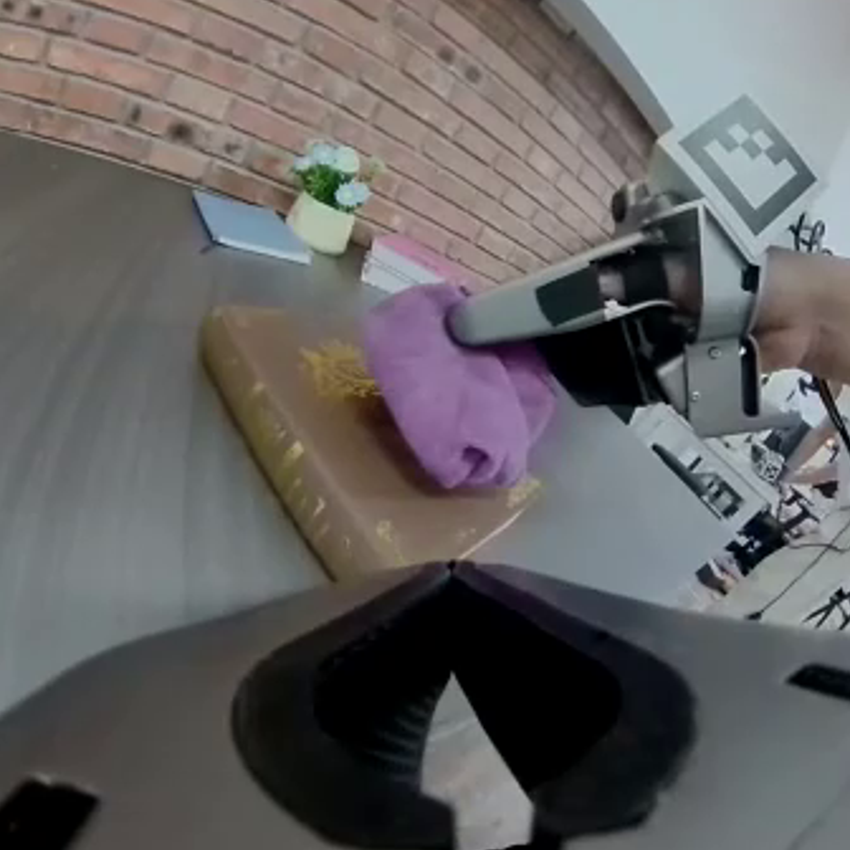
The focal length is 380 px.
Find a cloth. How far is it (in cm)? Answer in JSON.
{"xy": [471, 411], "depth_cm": 17.4}
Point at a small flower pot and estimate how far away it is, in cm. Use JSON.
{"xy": [325, 226], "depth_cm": 61.1}
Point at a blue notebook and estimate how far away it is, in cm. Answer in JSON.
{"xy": [246, 226], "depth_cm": 51.7}
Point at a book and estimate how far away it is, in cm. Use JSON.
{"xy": [292, 375], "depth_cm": 21.9}
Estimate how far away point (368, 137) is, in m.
0.68
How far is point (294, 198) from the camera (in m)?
0.69
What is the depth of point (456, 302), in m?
0.20
